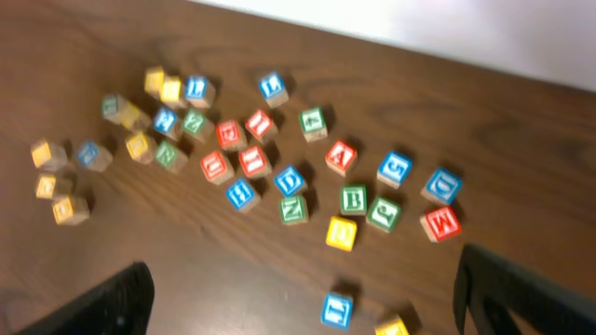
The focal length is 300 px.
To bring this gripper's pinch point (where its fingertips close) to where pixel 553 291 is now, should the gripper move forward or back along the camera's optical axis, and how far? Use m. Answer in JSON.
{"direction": "back", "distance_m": 0.032}

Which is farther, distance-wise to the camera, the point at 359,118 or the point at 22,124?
the point at 22,124

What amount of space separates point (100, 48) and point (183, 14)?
170mm

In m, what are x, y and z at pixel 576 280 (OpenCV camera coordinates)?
(0.300, 0.122, 0.320)

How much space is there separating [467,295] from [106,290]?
0.326 ft

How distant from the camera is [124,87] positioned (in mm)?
510

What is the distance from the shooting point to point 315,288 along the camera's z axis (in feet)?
1.22

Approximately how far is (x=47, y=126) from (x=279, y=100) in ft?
1.39

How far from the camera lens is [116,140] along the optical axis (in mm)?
485

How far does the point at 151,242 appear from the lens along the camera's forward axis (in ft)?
1.41

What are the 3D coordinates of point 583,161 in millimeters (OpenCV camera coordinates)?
(333, -6, 346)

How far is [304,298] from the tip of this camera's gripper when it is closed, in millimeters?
303

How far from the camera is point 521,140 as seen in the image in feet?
1.19

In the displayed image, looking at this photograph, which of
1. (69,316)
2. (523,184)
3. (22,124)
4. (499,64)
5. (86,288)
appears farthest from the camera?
(22,124)

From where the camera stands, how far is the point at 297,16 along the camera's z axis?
461mm

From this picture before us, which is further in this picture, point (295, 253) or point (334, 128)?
point (334, 128)

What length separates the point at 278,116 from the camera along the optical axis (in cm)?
43.7

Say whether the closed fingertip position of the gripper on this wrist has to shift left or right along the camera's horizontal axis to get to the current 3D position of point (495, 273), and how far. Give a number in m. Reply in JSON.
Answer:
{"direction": "right", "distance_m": 0.051}

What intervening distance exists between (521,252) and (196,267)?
397 mm

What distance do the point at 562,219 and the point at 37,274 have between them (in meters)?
0.71

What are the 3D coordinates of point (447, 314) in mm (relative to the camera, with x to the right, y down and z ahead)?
(171, 167, 335)

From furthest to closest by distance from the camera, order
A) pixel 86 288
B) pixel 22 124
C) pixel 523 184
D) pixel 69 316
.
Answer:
pixel 22 124 → pixel 86 288 → pixel 523 184 → pixel 69 316

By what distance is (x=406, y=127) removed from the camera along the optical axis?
396 mm

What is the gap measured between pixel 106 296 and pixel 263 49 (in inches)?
17.81

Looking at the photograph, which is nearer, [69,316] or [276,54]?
[69,316]

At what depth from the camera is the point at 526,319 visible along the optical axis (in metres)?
0.07

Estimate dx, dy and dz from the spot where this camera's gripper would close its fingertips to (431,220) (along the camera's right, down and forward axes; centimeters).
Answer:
(15.2, 2.5, 24.0)
